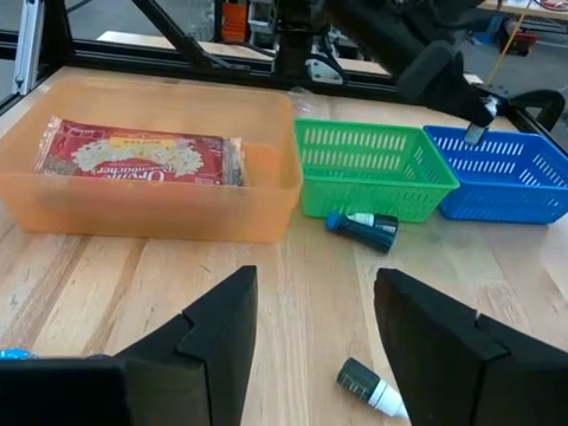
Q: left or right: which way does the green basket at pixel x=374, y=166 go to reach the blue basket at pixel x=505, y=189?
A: Right.
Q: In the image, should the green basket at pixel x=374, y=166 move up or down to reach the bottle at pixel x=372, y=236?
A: Down.
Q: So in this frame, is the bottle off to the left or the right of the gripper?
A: Right.
